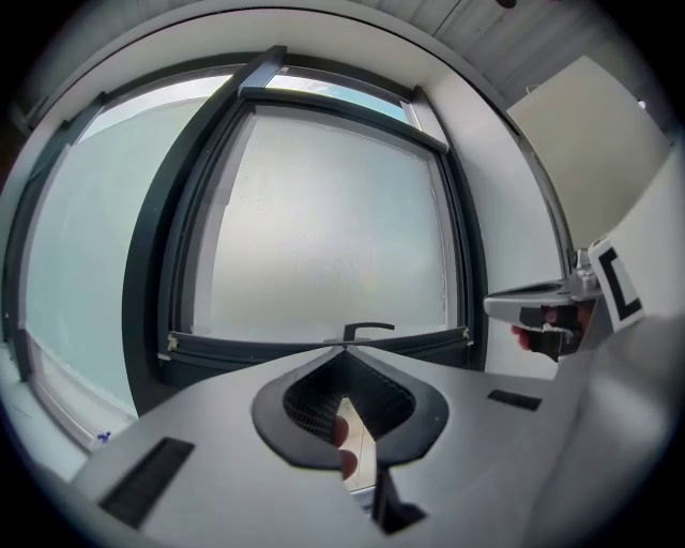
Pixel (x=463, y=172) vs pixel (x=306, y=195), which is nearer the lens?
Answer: Pixel (x=306, y=195)
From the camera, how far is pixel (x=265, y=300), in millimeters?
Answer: 362 mm
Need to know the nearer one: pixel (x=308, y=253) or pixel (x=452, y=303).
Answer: Pixel (x=308, y=253)
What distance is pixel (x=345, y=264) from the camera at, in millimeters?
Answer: 436 mm
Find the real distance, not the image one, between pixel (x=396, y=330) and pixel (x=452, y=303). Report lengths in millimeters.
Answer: 238 mm
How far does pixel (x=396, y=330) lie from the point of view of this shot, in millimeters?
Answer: 456 mm
